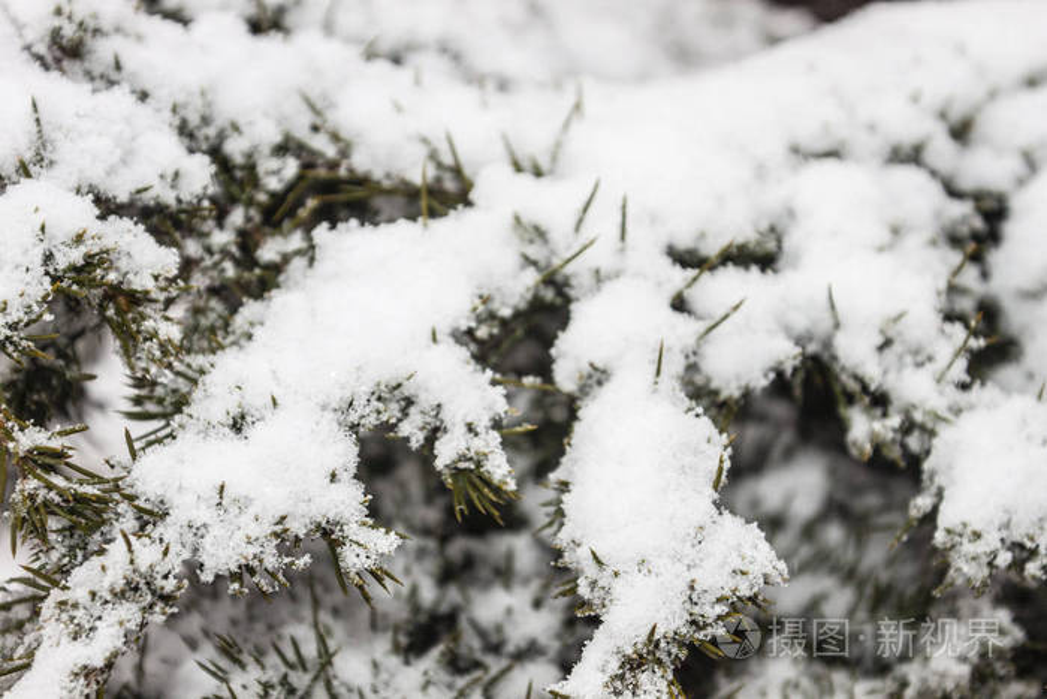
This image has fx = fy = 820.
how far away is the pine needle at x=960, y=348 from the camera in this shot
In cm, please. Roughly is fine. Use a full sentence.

The picture puts the pine needle at x=960, y=348 at a depth of 18 centimetres.

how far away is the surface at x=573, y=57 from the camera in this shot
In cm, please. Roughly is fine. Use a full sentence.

The picture puts the surface at x=573, y=57 at a depth of 26 centimetres.

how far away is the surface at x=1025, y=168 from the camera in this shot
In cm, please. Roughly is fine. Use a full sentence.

The picture puts the surface at x=1025, y=168 at a depth of 22 centimetres.

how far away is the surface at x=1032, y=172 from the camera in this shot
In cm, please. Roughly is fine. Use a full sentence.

The picture puts the surface at x=1032, y=172 at a depth of 22 centimetres.

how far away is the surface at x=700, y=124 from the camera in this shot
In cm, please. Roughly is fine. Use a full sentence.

The picture puts the surface at x=700, y=124 at a depth of 22 centimetres.

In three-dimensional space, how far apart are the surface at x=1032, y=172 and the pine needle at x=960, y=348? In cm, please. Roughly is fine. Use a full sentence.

The straight-line distance between the surface at x=1032, y=172 and the pine needle at x=960, y=348 is 8 centimetres.

